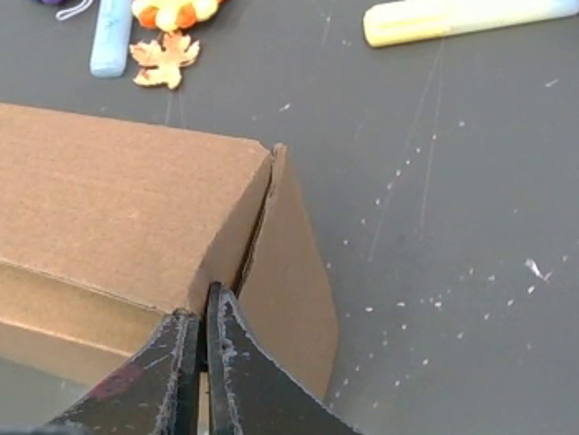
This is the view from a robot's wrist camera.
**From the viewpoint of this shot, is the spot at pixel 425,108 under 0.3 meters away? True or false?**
False

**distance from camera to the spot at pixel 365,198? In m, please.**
About 0.356 meters

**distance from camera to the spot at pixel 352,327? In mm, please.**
About 330 millimeters

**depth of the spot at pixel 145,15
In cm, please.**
About 40.7 centimeters

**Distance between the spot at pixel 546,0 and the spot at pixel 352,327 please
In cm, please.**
About 20.8 centimeters

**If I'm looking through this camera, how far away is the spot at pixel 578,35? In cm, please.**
About 37.3 centimeters

